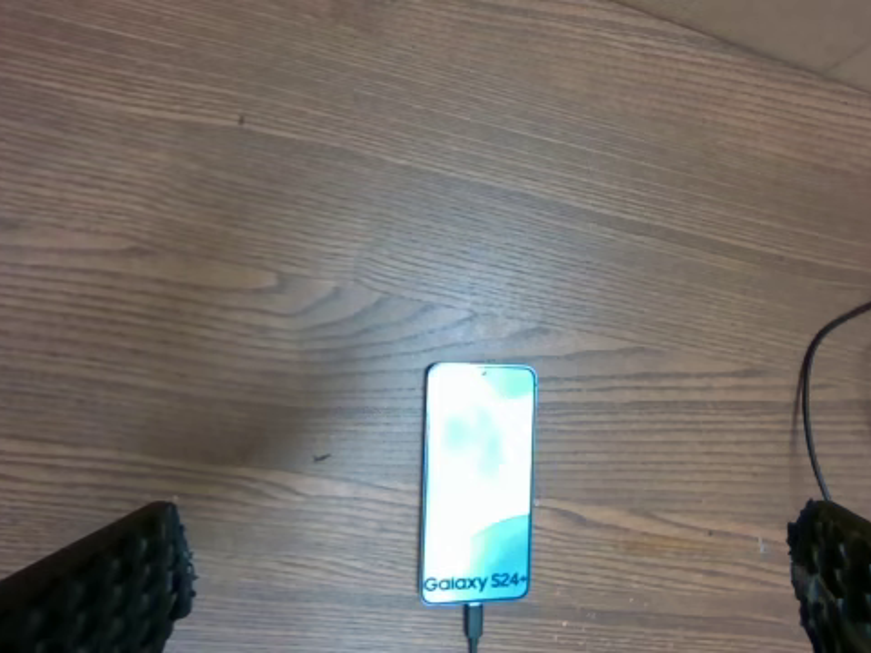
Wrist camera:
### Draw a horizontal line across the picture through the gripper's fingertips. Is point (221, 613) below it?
yes

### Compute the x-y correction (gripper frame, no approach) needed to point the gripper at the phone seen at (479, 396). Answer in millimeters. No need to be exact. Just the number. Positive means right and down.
[6, 142]

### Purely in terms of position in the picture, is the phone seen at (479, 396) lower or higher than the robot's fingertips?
higher

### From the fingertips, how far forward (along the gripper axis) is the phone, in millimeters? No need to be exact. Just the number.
261

